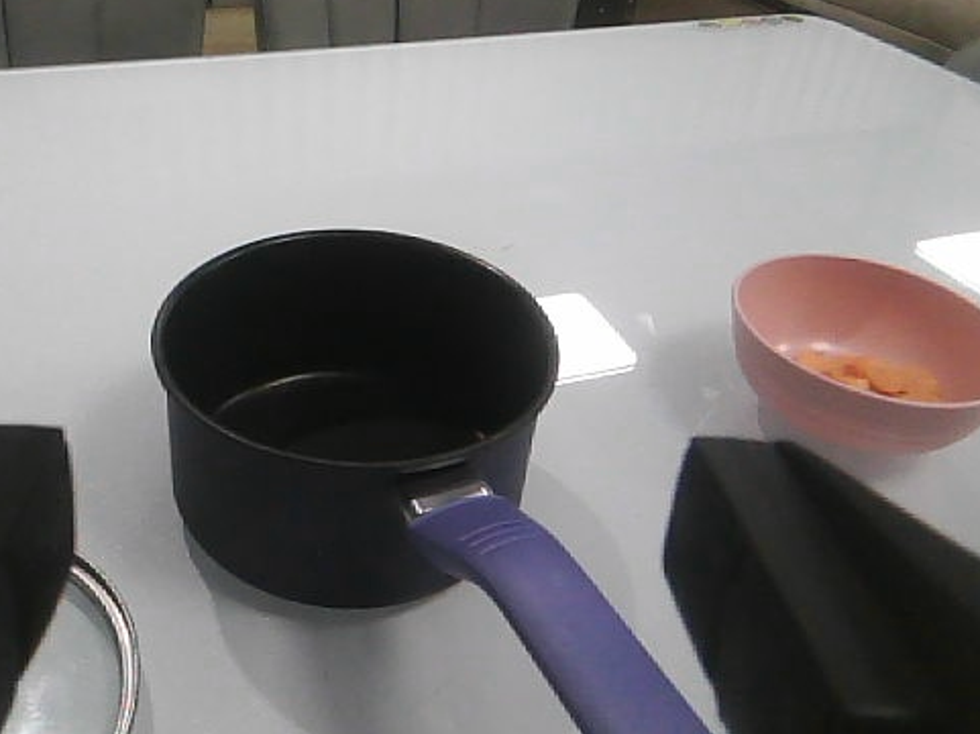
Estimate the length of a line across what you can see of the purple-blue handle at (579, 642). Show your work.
Real size ≈ 2.9 cm
Edge pixels: (542, 673), (616, 612)
Apparent size = √((616 − 542)² + (673 − 612)²) = 96 px
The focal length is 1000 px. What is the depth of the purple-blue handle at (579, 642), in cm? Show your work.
Depth = focal length × real size ÷ apparent size = 1000 × 2.9 ÷ 96 = 30.2 cm
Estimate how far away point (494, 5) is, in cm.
142.4
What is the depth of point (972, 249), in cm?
70.0
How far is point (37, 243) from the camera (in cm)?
63.3
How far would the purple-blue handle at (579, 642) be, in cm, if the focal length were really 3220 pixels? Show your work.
Depth = focal length × real size ÷ apparent size = 3220 × 2.9 ÷ 96 = 97.3 cm
